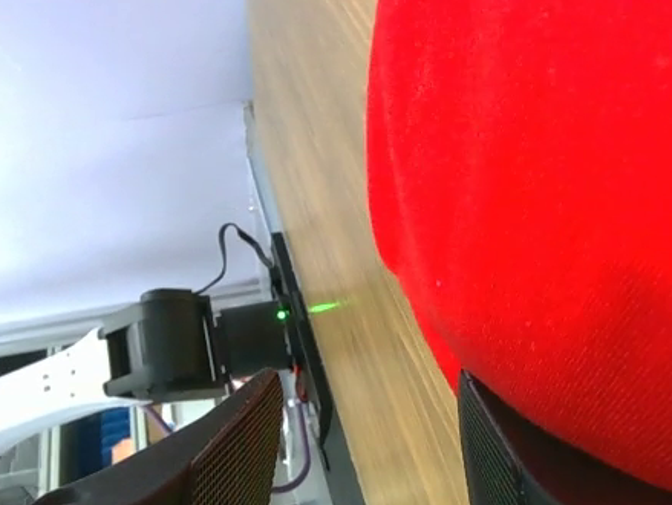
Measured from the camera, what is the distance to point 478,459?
112mm

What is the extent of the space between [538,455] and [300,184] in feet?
1.12

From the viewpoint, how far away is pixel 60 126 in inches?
26.17

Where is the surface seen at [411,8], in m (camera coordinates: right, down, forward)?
(0.017, -0.054, 0.137)

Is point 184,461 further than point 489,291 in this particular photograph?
No

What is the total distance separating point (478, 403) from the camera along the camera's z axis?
0.374 ft

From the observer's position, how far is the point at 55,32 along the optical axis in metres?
0.60

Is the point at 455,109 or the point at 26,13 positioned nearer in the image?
the point at 455,109

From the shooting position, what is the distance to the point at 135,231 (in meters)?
0.78

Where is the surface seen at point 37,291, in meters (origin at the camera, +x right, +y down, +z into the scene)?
(-0.385, 0.052, 0.810)

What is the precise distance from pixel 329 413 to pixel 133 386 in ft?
0.50

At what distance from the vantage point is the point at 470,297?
0.13 m

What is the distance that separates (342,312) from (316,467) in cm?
28.6

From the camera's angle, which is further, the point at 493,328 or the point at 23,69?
the point at 23,69

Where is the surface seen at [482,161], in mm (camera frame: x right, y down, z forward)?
(29, -18, 120)

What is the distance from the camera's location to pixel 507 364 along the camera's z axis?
0.12 metres

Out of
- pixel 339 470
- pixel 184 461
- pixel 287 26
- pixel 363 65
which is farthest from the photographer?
pixel 339 470

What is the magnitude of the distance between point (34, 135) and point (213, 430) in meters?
0.65

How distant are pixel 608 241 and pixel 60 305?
853mm

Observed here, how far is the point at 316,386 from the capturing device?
1.486ft

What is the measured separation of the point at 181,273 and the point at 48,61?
32.2 cm

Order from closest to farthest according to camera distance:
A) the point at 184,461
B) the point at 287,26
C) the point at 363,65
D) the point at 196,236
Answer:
the point at 184,461
the point at 363,65
the point at 287,26
the point at 196,236

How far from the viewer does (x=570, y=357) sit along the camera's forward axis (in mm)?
100
